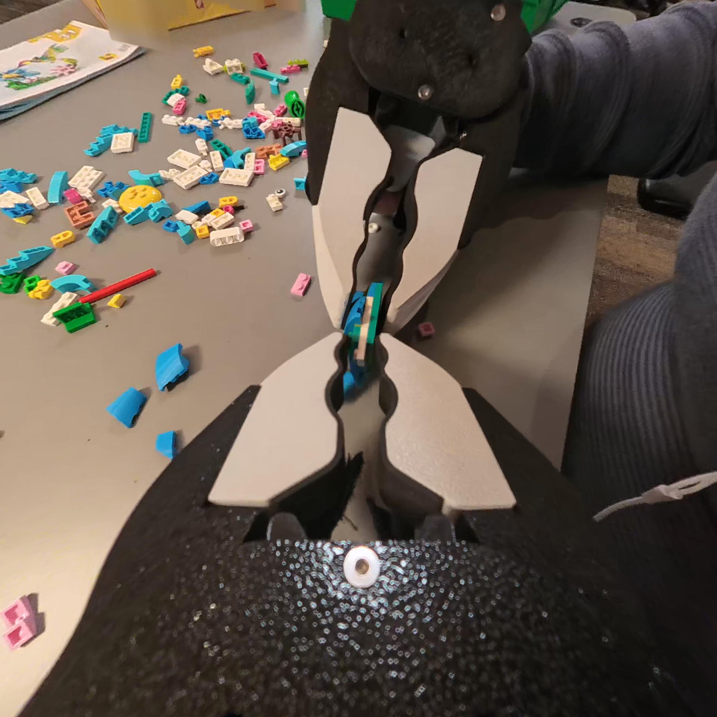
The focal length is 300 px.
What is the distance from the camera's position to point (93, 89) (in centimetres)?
32.3

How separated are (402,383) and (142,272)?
0.204 m

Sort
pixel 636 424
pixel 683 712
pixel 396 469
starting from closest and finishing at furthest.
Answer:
pixel 683 712
pixel 396 469
pixel 636 424

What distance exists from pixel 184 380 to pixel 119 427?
1.53 inches

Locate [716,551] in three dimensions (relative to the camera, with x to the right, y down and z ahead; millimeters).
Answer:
(142, 76, 119)

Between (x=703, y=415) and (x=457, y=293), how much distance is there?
129 mm

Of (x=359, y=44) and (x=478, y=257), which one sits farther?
(x=478, y=257)

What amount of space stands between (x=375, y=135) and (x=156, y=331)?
0.167 metres

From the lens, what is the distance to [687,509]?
0.129 m

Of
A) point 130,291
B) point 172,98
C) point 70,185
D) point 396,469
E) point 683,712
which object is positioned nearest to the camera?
point 683,712

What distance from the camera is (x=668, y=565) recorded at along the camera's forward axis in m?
0.131

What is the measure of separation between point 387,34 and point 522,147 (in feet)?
0.505

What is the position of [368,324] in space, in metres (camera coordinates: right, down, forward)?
(0.004, -0.015, 0.135)

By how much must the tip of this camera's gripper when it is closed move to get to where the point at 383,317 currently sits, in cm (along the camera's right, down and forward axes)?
(1.1, -1.0, 0.2)

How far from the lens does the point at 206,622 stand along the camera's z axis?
0.142 ft

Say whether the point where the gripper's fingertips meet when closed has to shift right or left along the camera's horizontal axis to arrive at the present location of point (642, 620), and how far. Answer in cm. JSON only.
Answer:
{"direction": "right", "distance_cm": 4.4}

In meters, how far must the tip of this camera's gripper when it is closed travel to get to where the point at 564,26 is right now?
0.577

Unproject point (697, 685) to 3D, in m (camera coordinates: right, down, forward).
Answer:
(0.140, 0.135, 0.124)

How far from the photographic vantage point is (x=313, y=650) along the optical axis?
0.041 meters

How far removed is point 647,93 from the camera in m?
0.207

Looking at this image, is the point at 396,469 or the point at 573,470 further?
the point at 573,470

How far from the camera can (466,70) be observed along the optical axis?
4.88 inches

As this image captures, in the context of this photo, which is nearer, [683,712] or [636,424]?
[683,712]

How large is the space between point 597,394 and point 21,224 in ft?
1.392

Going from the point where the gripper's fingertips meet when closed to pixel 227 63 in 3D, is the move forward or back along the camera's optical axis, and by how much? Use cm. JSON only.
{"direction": "forward", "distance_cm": 18.7}

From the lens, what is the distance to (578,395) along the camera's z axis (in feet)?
0.631

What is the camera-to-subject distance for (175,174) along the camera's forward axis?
254mm
